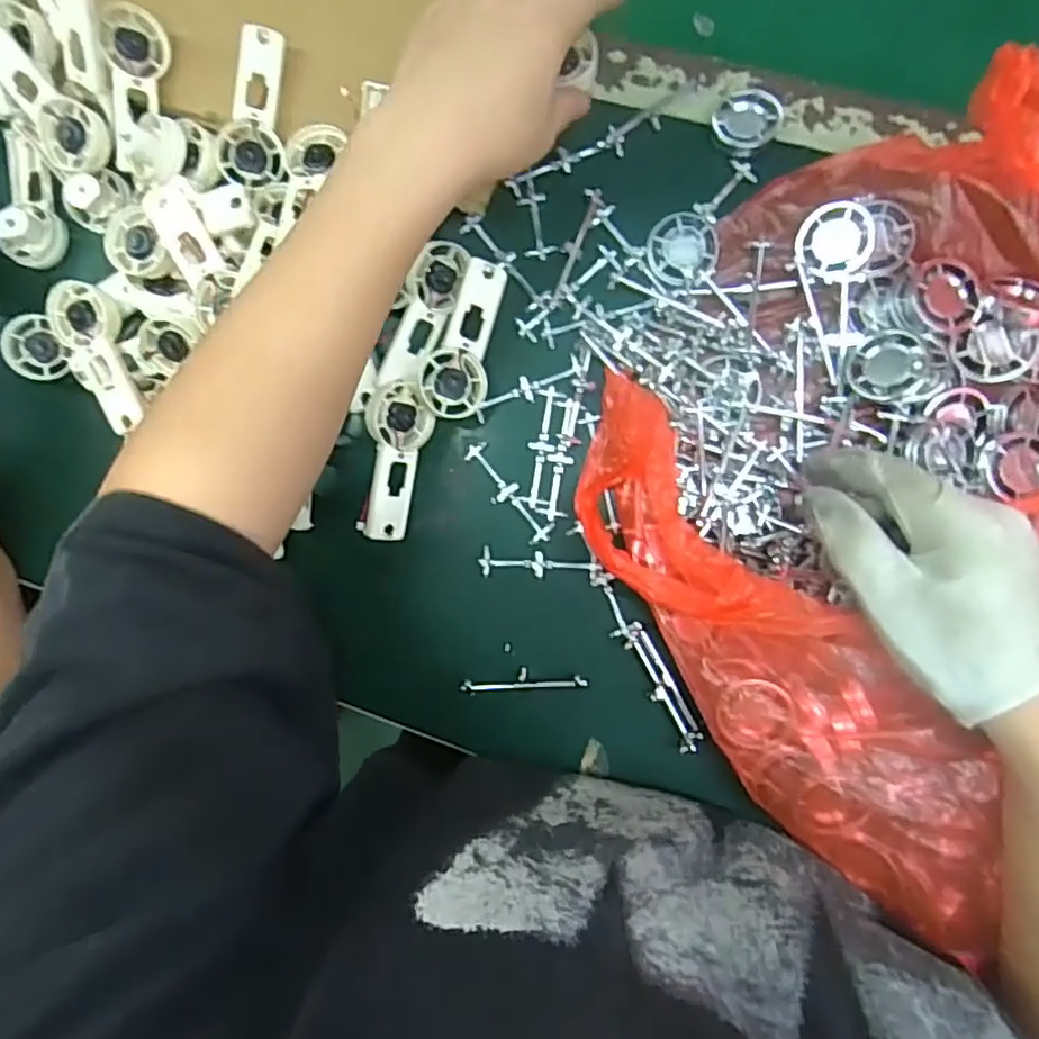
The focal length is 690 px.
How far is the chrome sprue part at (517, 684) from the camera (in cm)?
40.8
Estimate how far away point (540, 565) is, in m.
0.409
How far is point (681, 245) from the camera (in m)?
0.394
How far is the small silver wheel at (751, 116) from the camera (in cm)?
39.9
